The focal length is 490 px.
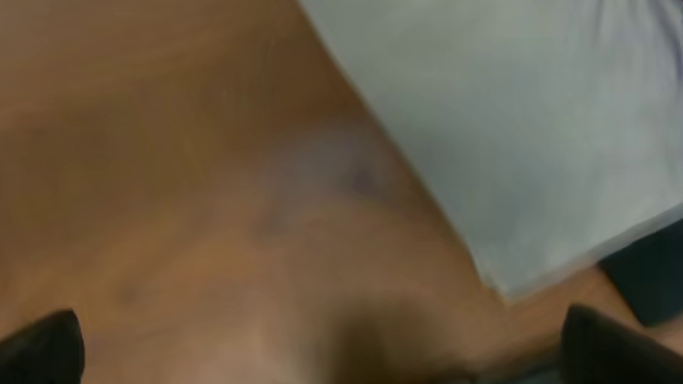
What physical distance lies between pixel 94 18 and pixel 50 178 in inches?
7.80

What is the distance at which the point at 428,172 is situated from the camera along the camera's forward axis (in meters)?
0.446

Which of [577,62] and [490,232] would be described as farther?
[577,62]

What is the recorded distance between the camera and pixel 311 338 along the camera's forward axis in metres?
0.414

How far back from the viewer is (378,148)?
463mm

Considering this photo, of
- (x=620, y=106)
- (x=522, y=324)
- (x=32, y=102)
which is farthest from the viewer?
(x=32, y=102)

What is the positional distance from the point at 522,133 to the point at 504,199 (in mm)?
65

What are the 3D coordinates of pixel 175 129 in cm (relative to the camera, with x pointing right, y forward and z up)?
(-17.0, 48.7, 6.4)

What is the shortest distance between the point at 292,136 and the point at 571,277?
0.276m

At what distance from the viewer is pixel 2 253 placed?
1.500 feet

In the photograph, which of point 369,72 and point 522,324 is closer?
point 522,324

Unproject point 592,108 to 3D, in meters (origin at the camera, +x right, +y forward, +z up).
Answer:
(0.227, 0.447, 0.076)

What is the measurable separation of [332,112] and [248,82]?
0.096 metres

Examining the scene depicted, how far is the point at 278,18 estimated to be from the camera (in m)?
0.519

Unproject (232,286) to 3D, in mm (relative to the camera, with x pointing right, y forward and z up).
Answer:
(-98, 433, -84)

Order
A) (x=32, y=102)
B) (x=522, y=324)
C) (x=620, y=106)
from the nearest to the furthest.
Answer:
1. (x=522, y=324)
2. (x=620, y=106)
3. (x=32, y=102)

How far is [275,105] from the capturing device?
48.6 centimetres

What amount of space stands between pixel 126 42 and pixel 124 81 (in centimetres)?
5.1

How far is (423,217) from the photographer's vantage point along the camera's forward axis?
43.8cm

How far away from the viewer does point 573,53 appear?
46.1 centimetres

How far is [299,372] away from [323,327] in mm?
41

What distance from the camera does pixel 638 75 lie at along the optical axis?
0.454 meters

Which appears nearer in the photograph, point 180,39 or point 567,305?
point 567,305
